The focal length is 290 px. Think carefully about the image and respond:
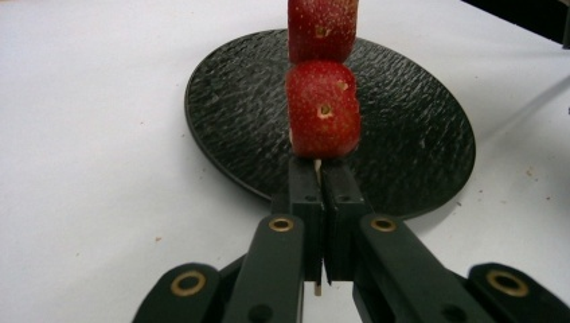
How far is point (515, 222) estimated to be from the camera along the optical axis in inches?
7.43

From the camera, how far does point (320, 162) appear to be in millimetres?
96

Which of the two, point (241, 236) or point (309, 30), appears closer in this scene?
point (309, 30)

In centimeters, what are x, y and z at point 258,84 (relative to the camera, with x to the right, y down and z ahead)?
(-2.1, -6.2, 23.4)

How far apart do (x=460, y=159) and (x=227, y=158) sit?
0.494ft

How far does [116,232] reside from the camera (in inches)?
6.06

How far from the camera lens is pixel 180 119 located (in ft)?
0.703

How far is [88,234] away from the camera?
15.1 cm

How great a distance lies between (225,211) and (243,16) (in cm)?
25.6

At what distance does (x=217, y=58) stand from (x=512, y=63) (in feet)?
1.114

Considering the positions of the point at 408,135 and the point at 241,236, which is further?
the point at 408,135

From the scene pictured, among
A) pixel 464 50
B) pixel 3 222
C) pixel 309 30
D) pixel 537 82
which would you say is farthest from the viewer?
pixel 464 50

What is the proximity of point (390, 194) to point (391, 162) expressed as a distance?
33mm

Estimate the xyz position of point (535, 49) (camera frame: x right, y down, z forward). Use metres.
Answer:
(0.321, -0.144, 0.371)

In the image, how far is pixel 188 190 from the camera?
17.6 centimetres

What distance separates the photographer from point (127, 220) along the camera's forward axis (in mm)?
159

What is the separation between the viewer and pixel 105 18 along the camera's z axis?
0.296 m

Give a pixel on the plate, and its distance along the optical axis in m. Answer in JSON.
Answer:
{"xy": [409, 141], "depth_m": 0.210}
